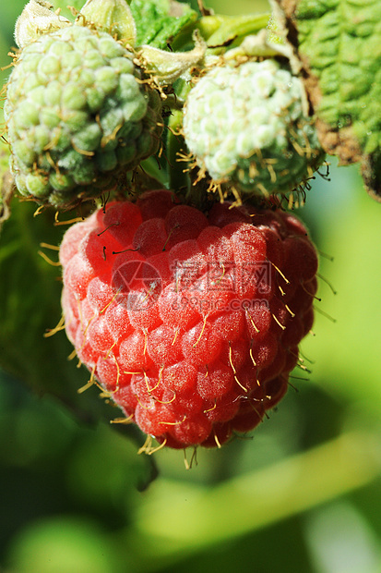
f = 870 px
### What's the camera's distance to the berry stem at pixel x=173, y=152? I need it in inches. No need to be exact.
3 inches.

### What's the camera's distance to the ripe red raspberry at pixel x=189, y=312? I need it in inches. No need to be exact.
3 inches.

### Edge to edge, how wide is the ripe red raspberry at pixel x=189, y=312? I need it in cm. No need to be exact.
2 centimeters.

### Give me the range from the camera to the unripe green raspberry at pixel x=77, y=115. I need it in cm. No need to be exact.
6 centimeters.

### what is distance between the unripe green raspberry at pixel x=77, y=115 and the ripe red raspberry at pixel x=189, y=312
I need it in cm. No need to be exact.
2 centimeters.

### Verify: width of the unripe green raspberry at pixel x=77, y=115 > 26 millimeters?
No.

